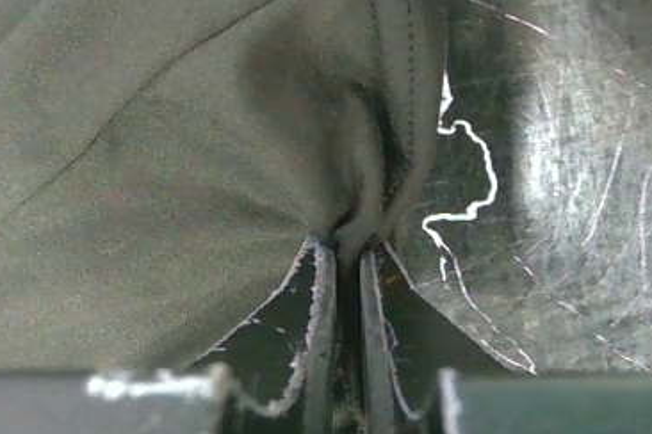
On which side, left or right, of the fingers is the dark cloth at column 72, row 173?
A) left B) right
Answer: A) left
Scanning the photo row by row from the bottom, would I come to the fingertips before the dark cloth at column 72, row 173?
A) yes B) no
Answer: A) yes
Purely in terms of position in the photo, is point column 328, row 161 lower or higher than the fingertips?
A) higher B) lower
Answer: A) higher
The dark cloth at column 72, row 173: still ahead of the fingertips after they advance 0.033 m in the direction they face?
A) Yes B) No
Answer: B) No
